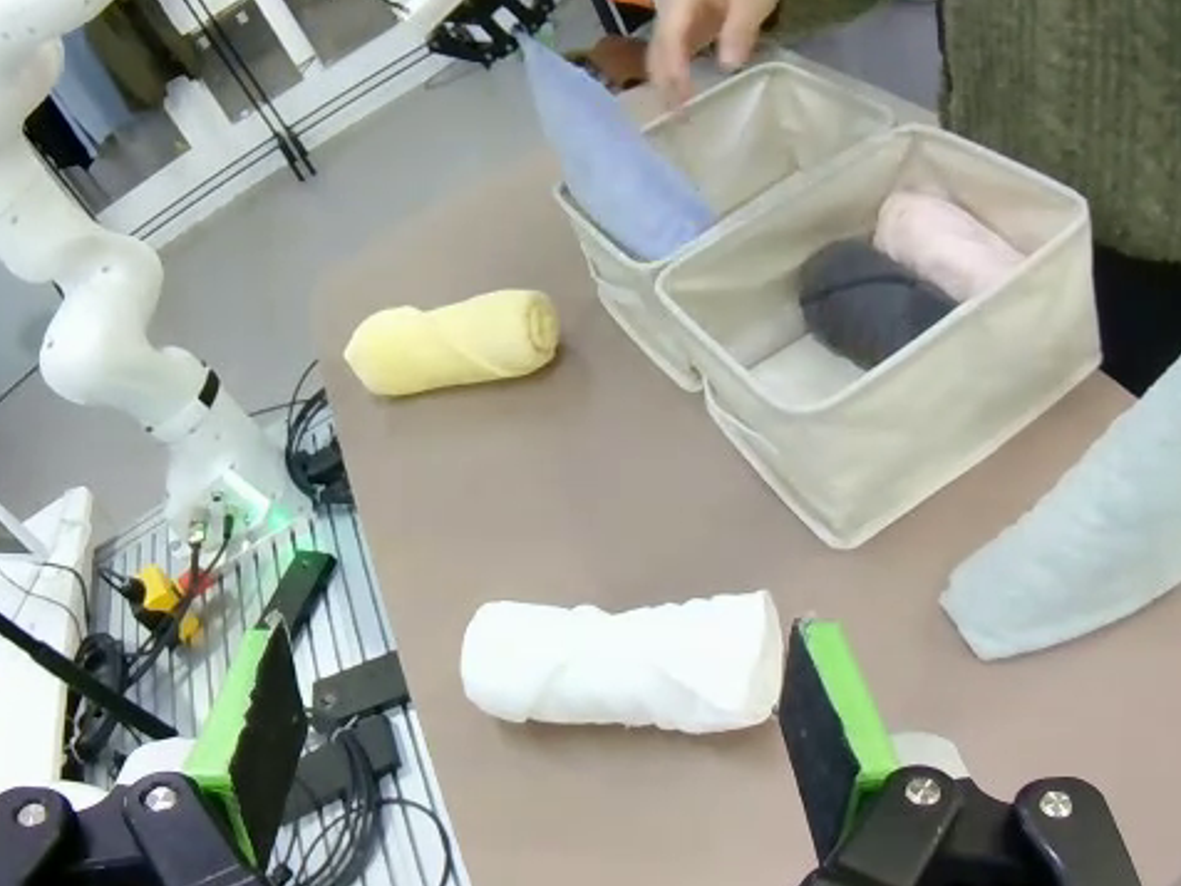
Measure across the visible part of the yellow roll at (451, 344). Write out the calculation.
True size: about 7.8 cm
Endpoints: (446, 307), (458, 383)
Size in the image = sqrt((458 - 446)^2 + (383 - 307)^2) = 77 px
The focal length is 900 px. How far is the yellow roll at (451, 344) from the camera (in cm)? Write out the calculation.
Depth = focal length * true size / size in the image = 900 * 7.8 / 77 = 91.2 cm
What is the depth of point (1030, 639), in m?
0.485
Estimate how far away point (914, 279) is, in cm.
65.6
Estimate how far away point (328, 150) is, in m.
4.302
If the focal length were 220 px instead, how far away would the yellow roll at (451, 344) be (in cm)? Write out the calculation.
Depth = focal length * true size / size in the image = 220 * 7.8 / 77 = 22.3 cm
